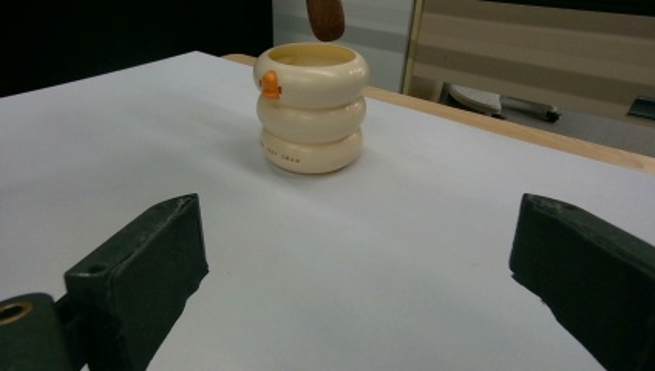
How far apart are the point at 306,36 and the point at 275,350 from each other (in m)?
1.69

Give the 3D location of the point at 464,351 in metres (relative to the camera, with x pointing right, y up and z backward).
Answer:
(0.075, -0.091, -0.183)

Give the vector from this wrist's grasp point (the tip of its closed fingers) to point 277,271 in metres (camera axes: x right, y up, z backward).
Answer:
(-0.042, -0.051, -0.112)

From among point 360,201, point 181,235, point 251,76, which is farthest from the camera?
point 251,76

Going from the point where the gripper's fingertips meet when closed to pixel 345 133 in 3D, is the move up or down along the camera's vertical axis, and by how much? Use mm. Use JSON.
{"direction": "up", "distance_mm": 52}

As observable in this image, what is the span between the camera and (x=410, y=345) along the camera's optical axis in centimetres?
18.5

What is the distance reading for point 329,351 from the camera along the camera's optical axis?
181 millimetres

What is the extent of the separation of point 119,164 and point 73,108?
176mm

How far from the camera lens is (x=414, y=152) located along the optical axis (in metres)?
0.36

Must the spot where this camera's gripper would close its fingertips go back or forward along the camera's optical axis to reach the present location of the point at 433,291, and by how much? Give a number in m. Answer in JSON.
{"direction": "forward", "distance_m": 0.102}

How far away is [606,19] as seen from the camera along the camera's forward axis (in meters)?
1.04

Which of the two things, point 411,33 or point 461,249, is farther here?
point 411,33

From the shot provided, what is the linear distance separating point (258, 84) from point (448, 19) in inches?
50.49

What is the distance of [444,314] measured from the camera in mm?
201

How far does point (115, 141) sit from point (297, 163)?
21.3 cm

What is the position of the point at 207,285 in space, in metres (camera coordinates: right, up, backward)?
(-0.076, -0.064, -0.214)

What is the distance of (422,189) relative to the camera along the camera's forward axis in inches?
11.94

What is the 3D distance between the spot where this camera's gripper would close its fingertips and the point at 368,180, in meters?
0.20

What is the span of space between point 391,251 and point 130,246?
7.88 inches

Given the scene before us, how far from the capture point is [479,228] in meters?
0.26

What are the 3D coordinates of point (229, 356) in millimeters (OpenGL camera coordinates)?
(-52, -91, -178)

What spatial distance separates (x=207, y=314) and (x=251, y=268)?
0.04 metres

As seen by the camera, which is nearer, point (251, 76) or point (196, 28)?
point (251, 76)

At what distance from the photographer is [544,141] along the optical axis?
0.41 metres

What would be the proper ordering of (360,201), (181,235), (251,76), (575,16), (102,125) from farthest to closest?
1. (575,16)
2. (251,76)
3. (102,125)
4. (360,201)
5. (181,235)

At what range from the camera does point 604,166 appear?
340mm
